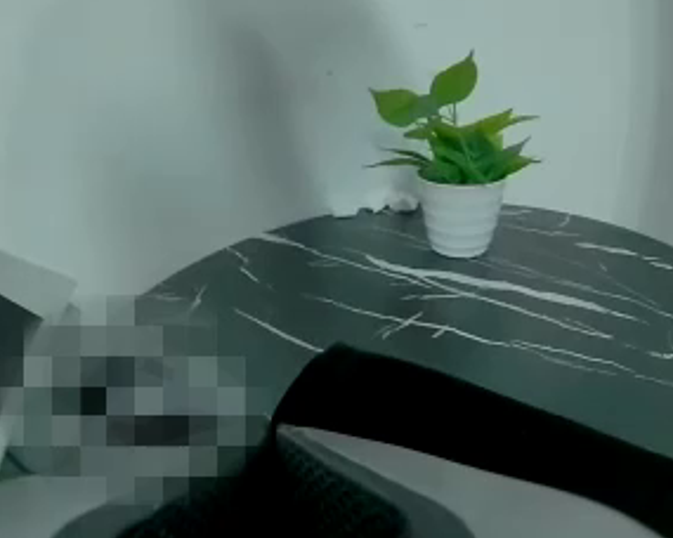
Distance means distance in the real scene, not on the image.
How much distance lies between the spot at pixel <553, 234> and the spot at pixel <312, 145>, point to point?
They're about 14.8 inches apart.
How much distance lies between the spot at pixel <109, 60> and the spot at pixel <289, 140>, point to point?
They're about 11.7 inches apart.
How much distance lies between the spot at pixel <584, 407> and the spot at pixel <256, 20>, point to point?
They're about 22.7 inches apart.
